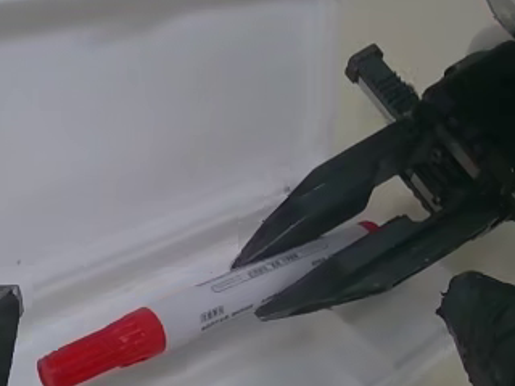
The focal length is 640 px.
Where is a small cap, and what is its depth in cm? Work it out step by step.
Position in the image: (127, 343)
Edge pixels: (40, 378), (161, 326)
Apparent size = √((161 - 40)² + (378 - 326)²) = 132 px
True size ≈ 3.8 cm
Depth = focal length · true size / apparent size = 640 · 3.8 / 132 = 18.4 cm
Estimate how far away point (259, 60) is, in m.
0.235
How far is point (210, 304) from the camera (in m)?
0.195
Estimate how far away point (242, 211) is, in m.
0.257
